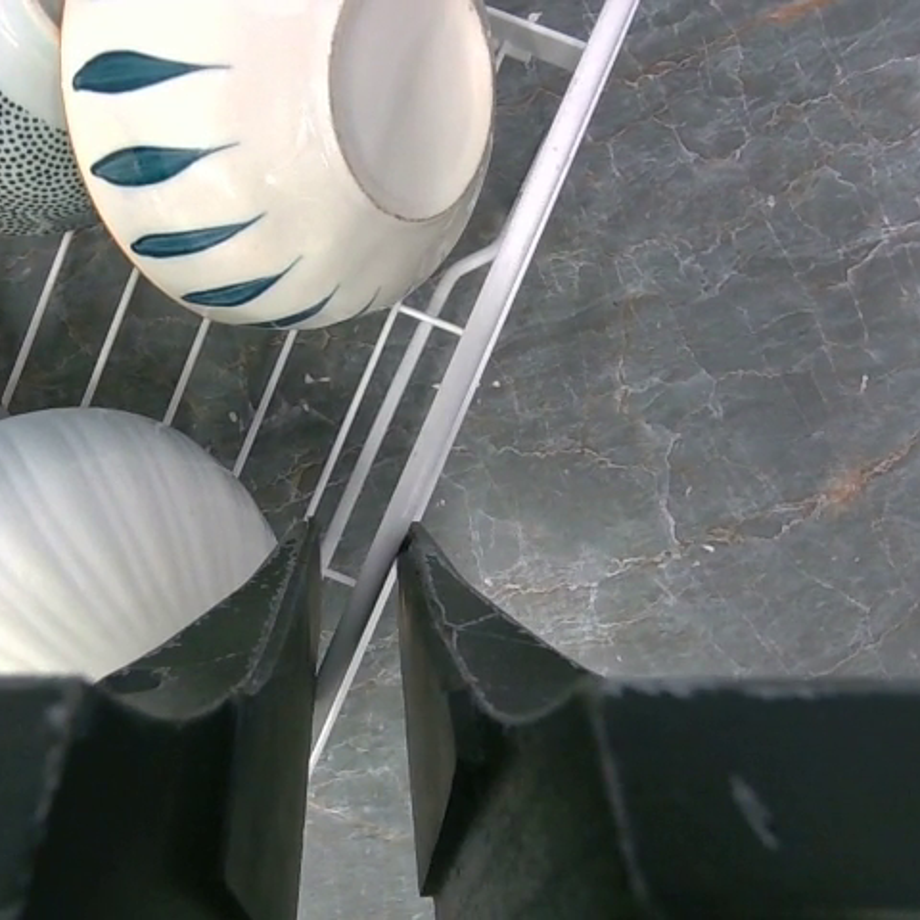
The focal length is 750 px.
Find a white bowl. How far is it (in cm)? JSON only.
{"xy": [280, 154], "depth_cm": 14.6}
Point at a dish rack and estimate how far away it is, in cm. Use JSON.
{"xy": [524, 39], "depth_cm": 26.3}
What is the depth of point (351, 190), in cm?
15.4
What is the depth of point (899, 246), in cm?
26.0
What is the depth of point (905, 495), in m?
0.262
